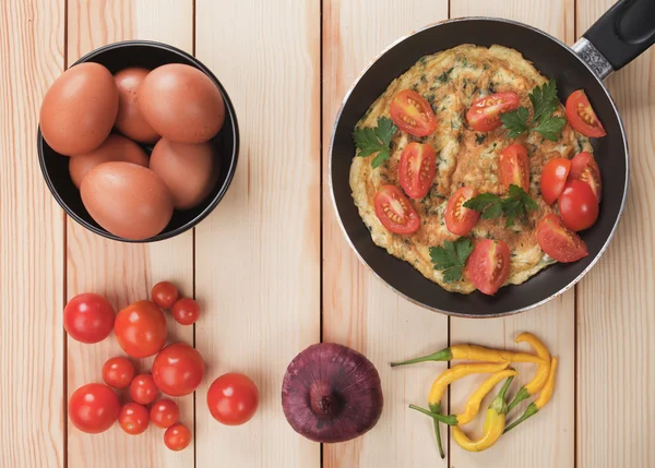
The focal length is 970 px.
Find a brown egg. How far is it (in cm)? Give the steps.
Pixel: (79, 109)
Edge pixels: (60, 153), (99, 64)
Size in pixels = √((99 - 60)² + (153 - 64)²) = 97 px
True size ≈ 5.6 cm
Distance = focal length · true size / size in pixels = 970 · 5.6 / 97 = 56.0 cm
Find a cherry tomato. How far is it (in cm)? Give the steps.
Pixel: (141, 328)
Edge pixels: (140, 357), (142, 301)
Size in pixels = √((142 - 140)² + (357 - 301)²) = 56 px
True size ≈ 3.7 cm
Distance = focal length · true size / size in pixels = 970 · 3.7 / 56 = 64.1 cm
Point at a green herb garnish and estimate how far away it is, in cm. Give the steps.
Pixel: (503, 205)
Edge pixels: (464, 206), (537, 204)
Size in pixels = √((537 - 464)² + (206 - 204)²) = 73 px
True size ≈ 4.6 cm
Distance = focal length · true size / size in pixels = 970 · 4.6 / 73 = 61.1 cm
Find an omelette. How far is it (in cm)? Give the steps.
Pixel: (463, 158)
Edge pixels: (443, 287), (478, 47)
Size in pixels = √((478 - 443)² + (287 - 47)²) = 243 px
True size ≈ 15.7 cm
Distance = focal length · true size / size in pixels = 970 · 15.7 / 243 = 62.7 cm
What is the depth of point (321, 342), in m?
0.663
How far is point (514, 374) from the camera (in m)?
0.655
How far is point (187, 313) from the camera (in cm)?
64.7
